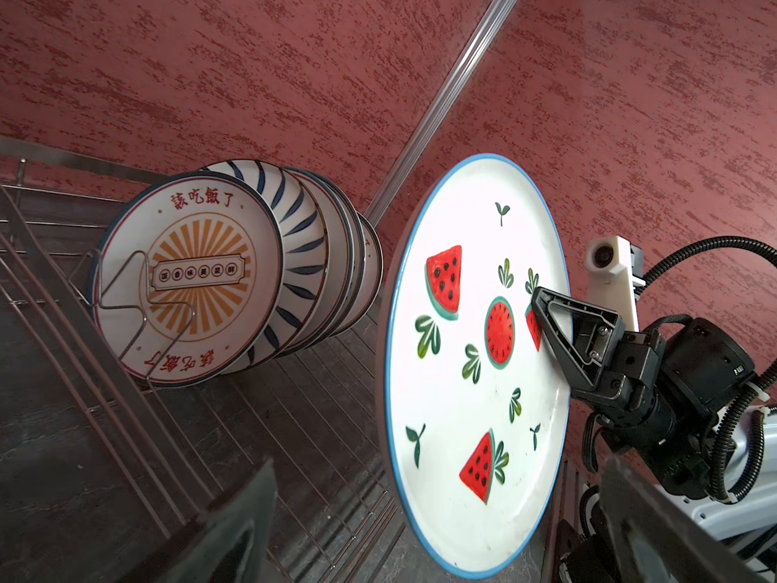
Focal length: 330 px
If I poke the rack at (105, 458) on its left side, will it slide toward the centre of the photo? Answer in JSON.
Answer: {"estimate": "yes"}
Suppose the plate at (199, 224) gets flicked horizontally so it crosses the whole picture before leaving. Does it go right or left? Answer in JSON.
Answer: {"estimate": "right"}
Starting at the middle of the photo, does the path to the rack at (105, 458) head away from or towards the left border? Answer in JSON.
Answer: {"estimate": "towards"}
